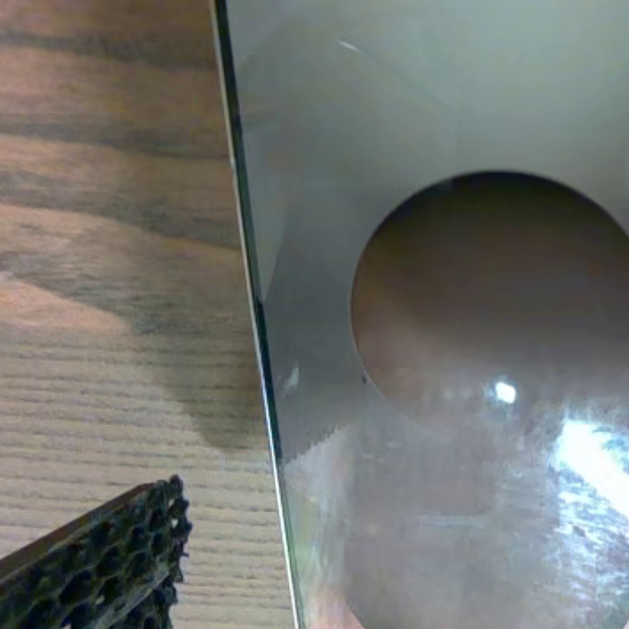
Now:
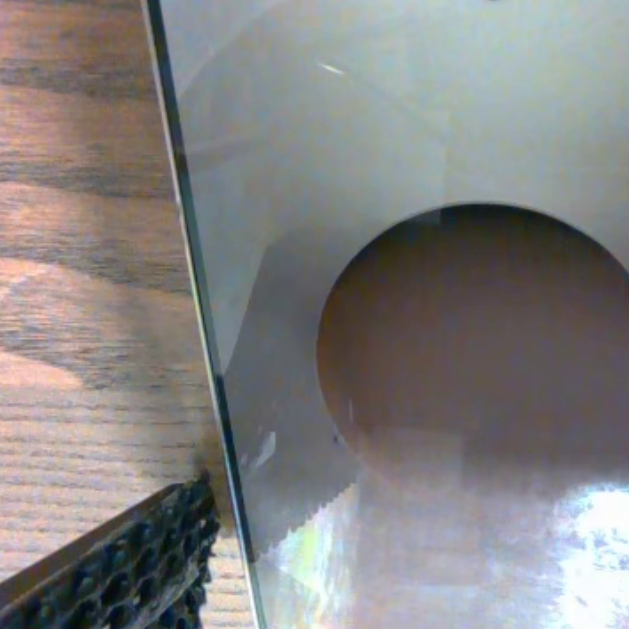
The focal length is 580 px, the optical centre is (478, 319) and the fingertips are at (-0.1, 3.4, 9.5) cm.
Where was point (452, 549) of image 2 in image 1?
[463, 482]
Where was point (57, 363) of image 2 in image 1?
[109, 309]
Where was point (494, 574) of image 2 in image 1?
[501, 506]
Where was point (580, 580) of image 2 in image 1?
[578, 511]
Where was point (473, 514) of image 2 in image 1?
[483, 449]
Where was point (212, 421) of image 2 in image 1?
[247, 365]
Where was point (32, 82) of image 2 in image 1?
[100, 52]
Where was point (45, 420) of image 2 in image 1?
[95, 360]
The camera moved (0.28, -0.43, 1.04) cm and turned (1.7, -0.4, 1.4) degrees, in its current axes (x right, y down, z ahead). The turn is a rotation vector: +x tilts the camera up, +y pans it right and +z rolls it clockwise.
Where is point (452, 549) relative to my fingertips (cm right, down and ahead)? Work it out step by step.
In image 1: (463, 482)
Lens distortion: small
Without the rotation = (463, 482) rotated by (-1.7, 0.4, -1.4) degrees = (471, 501)
Parallax in y = 501 − 549 = -48 px
Pixels from centre = 501 − 319 = 182 px
Depth = (focal length × move down − pixels from centre × move ahead) ÷ parallax = (580 × (-0.43) − 182 × 1.04) ÷ (-48) = (-249.4 − 189.28) ÷ (-48) = -438.68 ÷ (-48) = 9.1 cm
Right of the camera = (x − centre x) × depth ÷ focal length = (452 − 478) × 9.1 ÷ 580 = -0.4 cm
Down from the camera = (y − centre y) × depth ÷ focal length = (549 − 319) × 9.1 ÷ 580 = 3.6 cm
From the fingertips = (right, down, depth) − fingertips = (-0.4, 3.6, 9.1) − (-0.1, 3.4, 9.5) = (-0.3, 0.2, -0.4) cm
Is that point where the fingertips would close? yes
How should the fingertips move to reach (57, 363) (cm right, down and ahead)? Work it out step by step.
In image 1: (109, 309)
Lens distortion: small
Without the rotation = (109, 309) rotated by (-1.7, 0.4, -1.4) degrees = (115, 335)
Parallax in x = 115 − 57 = 58 px
Pixels from centre = 115 − 478 = -363 px
Depth = (focal length × move right − pixels from centre × move ahead) ÷ parallax = (580 × 0.28 − (-363) × 1.04) ÷ 58 = (162.4 − (-377.52)) ÷ 58 = 539.92 ÷ 58 = 9.3 cm
Right of the camera = (x − centre x) × depth ÷ focal length = (57 − 478) × 9.3 ÷ 580 = -6.8 cm
Down from the camera = (y − centre y) × depth ÷ focal length = (363 − 319) × 9.3 ÷ 580 = 0.7 cm
From the fingertips = (right, down, depth) − fingertips = (-6.8, 0.7, 9.3) − (-0.1, 3.4, 9.5) = (-6.7, -2.7, -0.2) cm
Is that point where the fingertips would close? no
